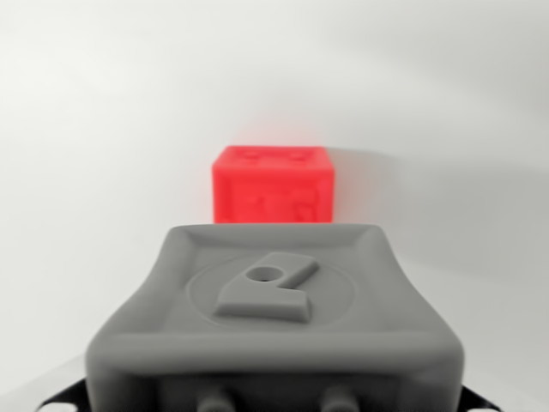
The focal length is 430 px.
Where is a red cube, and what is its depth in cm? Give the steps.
Position in the image: (263, 184)
Endpoints: (214, 184), (333, 184)
Size in the image = 333 - 214 = 119 px
Actual size ≈ 5.2 cm
Depth = focal length × actual size / size in the image = 430 × 5.2 / 119 = 18.8 cm
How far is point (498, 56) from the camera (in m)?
0.22
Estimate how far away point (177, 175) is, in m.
0.24
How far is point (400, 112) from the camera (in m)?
0.23
